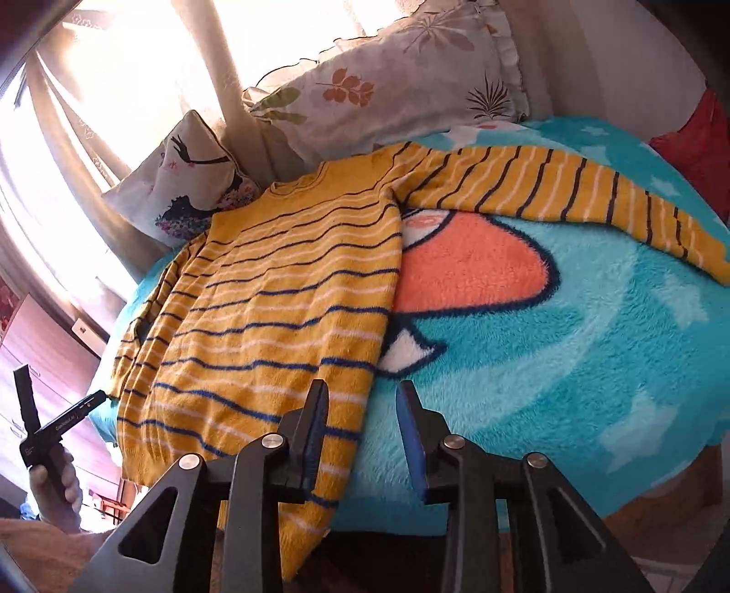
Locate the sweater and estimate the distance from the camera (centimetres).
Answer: 274,319, 24 centimetres
